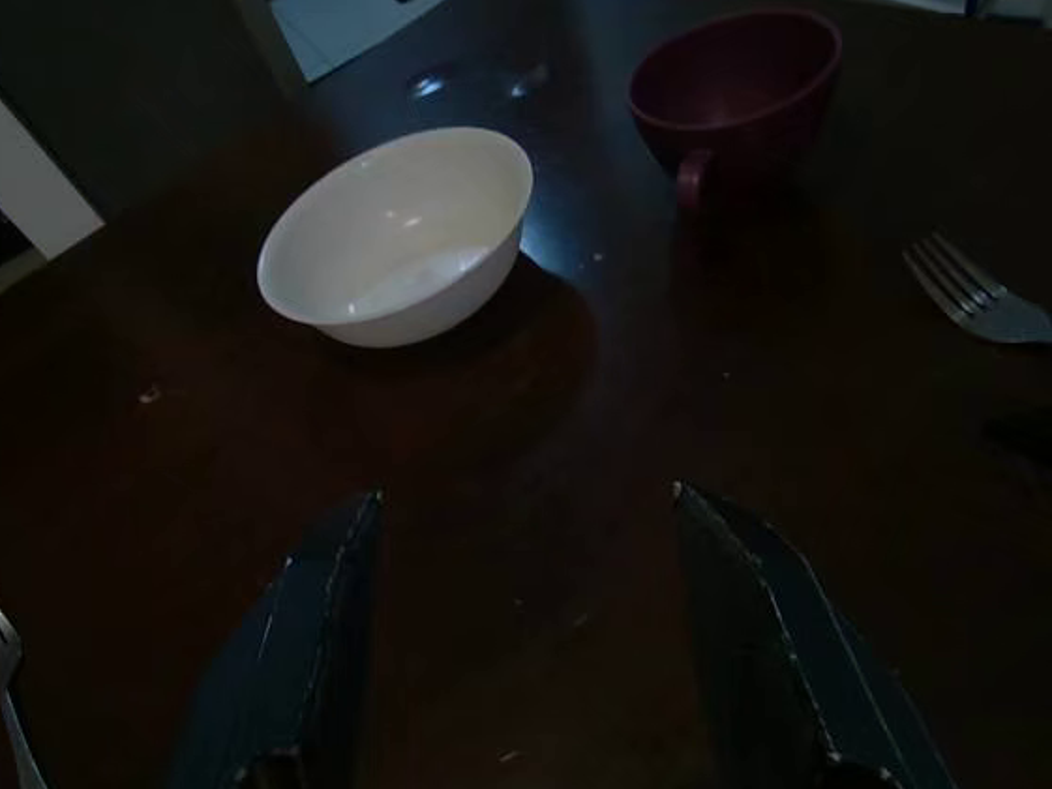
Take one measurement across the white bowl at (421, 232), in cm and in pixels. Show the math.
Real size: about 14.2 cm
Endpoints: (272, 307), (531, 178)
Size in pixels = sqrt((531 - 272)^2 + (307 - 178)^2) = 289 px
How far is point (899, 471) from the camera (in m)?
0.270
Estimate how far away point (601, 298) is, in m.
0.374
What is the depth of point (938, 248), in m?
0.326
